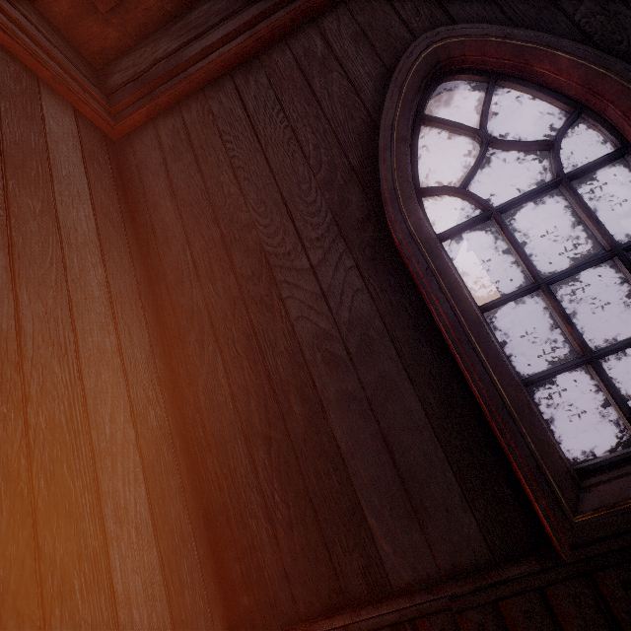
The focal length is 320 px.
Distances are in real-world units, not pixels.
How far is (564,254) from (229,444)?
16.7 feet

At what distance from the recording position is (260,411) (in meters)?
1.49

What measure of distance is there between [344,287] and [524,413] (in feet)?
2.86

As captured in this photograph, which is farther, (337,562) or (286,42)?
(286,42)

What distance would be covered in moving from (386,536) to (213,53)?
9.04ft

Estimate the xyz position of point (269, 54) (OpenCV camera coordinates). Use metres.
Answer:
(-0.28, -1.62, 1.96)

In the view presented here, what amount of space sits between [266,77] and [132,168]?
40.6 inches

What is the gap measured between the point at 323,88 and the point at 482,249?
626cm

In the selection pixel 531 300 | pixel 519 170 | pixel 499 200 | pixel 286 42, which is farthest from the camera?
pixel 531 300

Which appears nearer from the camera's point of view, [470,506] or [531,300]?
[470,506]

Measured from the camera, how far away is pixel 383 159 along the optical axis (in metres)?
1.51

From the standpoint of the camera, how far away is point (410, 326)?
139 cm

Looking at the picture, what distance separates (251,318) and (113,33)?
7.28 ft

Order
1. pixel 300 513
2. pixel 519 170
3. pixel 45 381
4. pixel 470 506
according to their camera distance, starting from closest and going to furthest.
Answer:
pixel 45 381, pixel 470 506, pixel 300 513, pixel 519 170

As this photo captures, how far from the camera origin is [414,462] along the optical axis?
4.18 ft

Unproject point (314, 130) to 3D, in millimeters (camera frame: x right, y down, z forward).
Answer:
(-8, -1025, 1750)

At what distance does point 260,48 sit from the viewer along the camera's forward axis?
198 cm

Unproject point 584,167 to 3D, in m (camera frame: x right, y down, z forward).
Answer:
(1.15, -0.63, 1.35)

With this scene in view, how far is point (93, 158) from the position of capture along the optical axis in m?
1.84

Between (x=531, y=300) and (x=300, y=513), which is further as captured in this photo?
(x=531, y=300)

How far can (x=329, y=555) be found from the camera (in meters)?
1.28

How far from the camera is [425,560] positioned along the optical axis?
47.1 inches

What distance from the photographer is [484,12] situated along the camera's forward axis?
1.63 meters
